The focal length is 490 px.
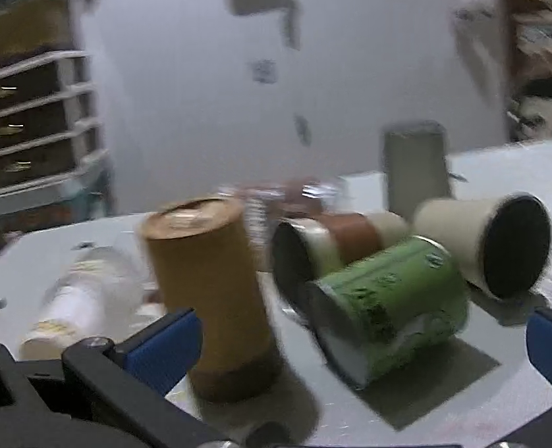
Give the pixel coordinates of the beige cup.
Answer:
[488, 243]

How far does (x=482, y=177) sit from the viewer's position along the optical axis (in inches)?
23.79

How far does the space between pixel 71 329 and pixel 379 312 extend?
213 millimetres

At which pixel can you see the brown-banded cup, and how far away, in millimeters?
(339,243), 363 millimeters

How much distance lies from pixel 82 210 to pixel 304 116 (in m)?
0.624

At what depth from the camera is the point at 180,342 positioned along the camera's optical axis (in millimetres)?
132

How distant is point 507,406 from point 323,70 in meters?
1.121

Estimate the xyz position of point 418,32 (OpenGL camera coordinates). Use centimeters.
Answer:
(36.8, 51.2, -120.3)

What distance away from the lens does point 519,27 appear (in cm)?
290.6

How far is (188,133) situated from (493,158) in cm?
86.6

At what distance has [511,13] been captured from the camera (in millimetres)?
3011

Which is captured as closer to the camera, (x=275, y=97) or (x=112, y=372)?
(x=112, y=372)

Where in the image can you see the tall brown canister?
[213, 297]

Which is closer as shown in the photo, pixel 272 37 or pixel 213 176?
pixel 272 37

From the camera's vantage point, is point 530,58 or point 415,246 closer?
point 415,246

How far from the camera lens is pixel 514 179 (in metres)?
0.581

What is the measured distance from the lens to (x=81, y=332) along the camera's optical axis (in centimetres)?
32.6

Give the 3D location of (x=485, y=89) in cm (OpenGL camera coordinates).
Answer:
(57.7, 37.9, -125.2)

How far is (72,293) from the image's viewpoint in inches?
14.22

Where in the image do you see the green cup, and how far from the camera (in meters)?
(388, 325), 0.275 meters

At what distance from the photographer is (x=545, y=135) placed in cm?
122.4
